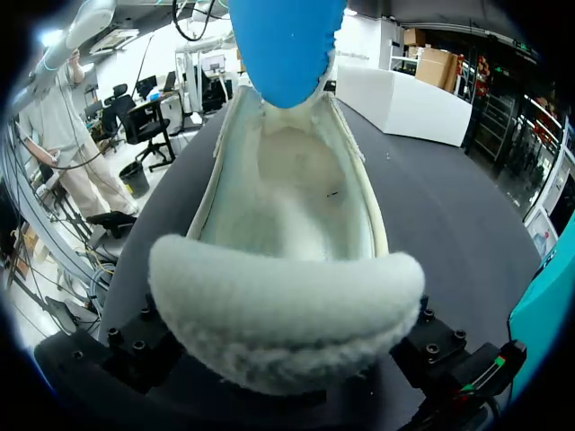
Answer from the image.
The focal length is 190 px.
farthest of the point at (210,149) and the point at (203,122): The point at (203,122).
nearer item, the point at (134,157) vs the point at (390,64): The point at (134,157).
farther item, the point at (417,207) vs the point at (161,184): The point at (161,184).
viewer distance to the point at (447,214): 18 centimeters.
